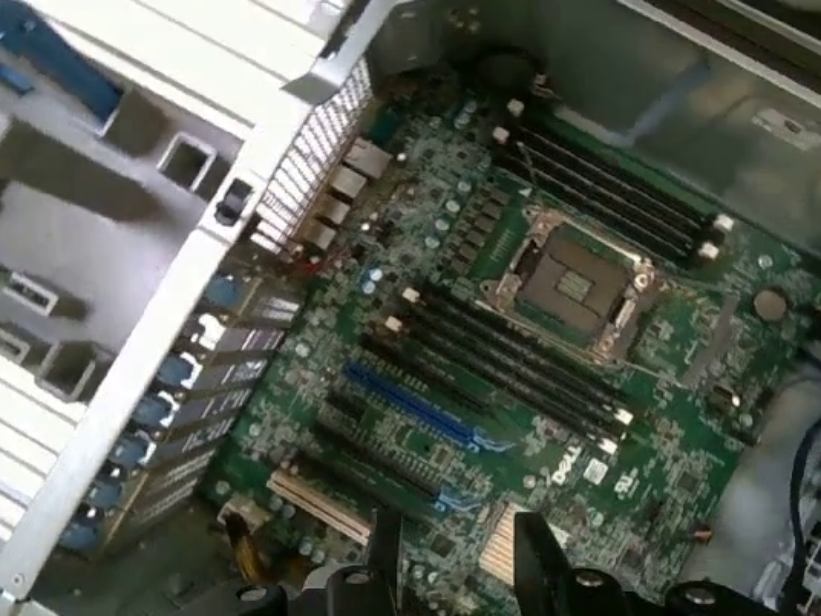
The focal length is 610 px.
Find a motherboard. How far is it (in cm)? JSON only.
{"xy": [541, 328], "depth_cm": 37.9}
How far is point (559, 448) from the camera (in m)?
0.374
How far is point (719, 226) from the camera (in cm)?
36.8
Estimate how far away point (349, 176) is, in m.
0.364
